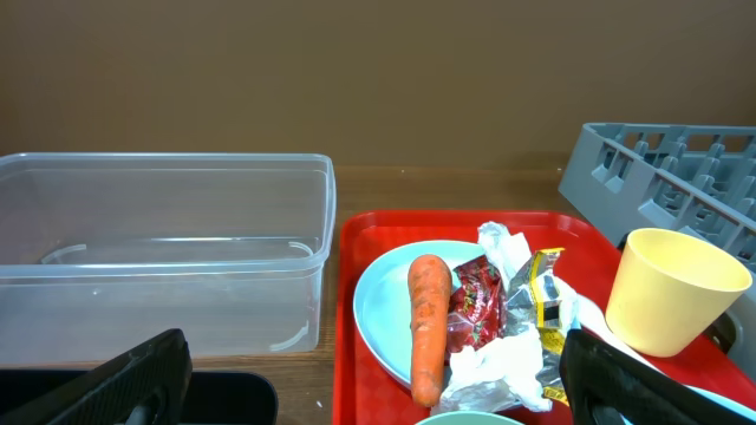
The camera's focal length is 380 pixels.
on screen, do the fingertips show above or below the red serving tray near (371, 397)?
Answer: above
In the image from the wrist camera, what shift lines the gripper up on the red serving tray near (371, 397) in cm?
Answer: left by 0.4 centimeters; down by 16.2 centimeters
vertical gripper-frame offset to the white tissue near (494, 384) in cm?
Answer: down by 12.4 centimeters
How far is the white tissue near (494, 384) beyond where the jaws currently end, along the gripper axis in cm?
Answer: 9.3 centimeters
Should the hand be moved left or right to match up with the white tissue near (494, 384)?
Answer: right
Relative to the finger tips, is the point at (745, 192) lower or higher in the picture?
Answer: higher
